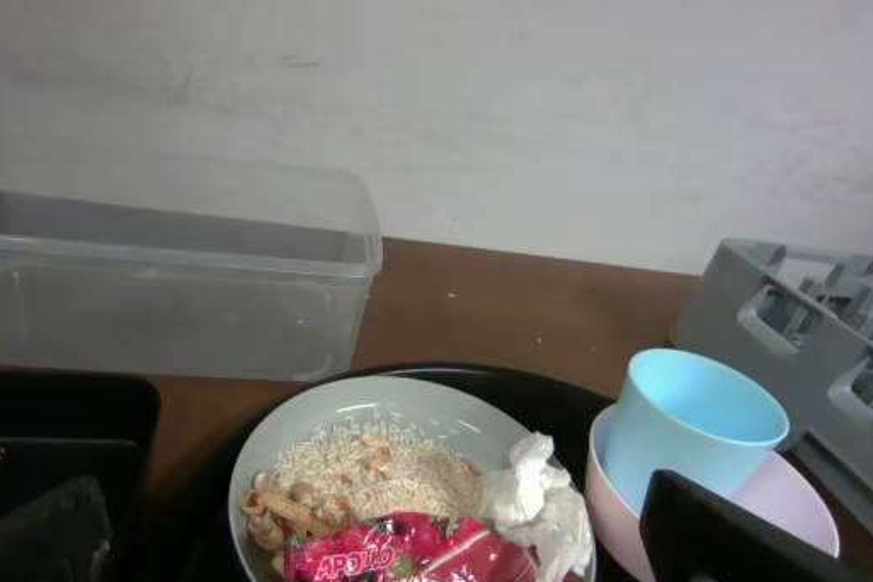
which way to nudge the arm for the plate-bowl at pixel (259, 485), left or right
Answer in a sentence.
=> Aligning the TCP with the plate-bowl at pixel (259, 485) requires a shift to the left.
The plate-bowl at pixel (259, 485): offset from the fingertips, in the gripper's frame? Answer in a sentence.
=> The hand-frame displacement from the fingertips to the plate-bowl at pixel (259, 485) is 0.064 m to the left, 0.139 m down and 0.148 m forward.
